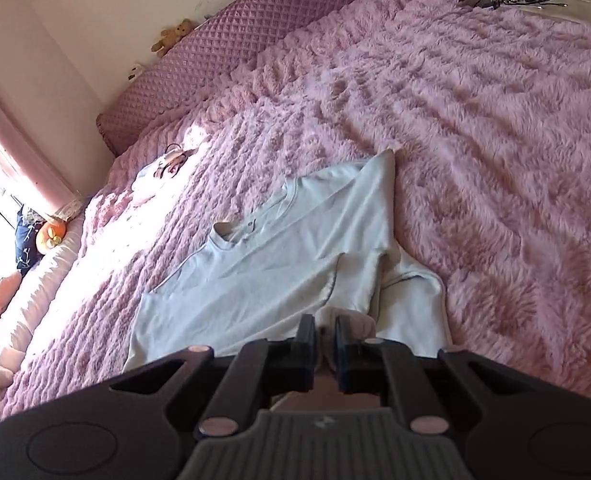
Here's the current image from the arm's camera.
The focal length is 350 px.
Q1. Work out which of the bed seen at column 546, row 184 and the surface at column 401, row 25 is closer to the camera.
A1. The bed seen at column 546, row 184.

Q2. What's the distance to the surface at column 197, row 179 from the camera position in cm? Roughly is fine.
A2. 109 cm.

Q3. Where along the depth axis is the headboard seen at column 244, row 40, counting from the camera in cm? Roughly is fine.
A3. 176 cm.

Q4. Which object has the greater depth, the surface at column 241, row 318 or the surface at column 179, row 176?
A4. The surface at column 179, row 176.

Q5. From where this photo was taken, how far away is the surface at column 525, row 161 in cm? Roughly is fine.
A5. 32 cm.

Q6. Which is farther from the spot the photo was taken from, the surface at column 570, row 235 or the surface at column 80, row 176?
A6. The surface at column 80, row 176.

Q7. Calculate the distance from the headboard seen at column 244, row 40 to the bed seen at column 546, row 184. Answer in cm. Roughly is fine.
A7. 190 cm.

